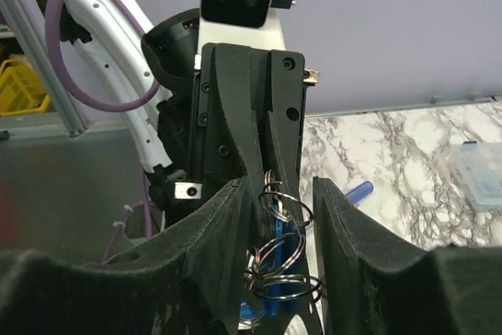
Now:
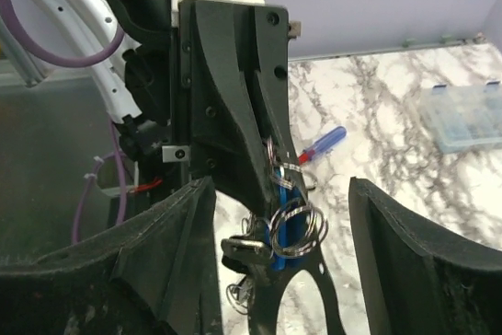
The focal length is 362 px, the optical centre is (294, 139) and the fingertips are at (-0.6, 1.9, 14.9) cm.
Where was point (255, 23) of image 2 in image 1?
[271, 66]
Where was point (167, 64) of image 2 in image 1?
[190, 107]
